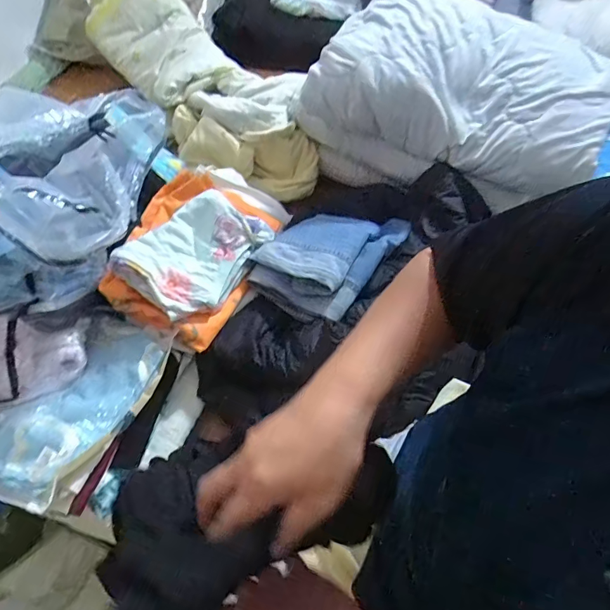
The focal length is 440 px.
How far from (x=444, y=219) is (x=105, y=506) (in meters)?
0.662

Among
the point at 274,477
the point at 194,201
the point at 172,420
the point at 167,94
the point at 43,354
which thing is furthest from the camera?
the point at 167,94

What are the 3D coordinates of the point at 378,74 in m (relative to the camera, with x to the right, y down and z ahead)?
(0.125, -0.393, 0.745)

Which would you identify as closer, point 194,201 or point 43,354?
point 43,354

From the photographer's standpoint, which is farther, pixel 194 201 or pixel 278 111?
pixel 278 111

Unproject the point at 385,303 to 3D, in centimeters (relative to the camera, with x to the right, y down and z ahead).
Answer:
(7.0, -0.1, 38.0)

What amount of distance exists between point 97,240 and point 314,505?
1.222 feet

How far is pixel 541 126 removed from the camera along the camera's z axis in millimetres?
713

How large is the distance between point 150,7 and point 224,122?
1.426 feet

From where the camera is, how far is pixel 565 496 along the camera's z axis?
39.9 cm

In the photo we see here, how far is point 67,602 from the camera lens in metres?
0.717

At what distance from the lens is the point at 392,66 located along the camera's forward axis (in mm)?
750

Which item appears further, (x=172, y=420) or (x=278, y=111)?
(x=278, y=111)

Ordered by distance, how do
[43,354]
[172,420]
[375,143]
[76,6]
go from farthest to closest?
[76,6], [375,143], [172,420], [43,354]

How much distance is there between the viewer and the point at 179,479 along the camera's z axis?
624 millimetres

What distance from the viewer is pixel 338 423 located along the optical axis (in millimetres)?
294

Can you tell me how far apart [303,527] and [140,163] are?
1.874 feet

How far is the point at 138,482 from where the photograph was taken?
59.8cm

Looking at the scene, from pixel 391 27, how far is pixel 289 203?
0.373 metres

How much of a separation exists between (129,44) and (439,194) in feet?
2.859

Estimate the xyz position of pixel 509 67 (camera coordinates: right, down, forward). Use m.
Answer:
(0.362, -0.420, 0.773)

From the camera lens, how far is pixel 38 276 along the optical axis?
568mm

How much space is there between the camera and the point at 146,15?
105.7cm
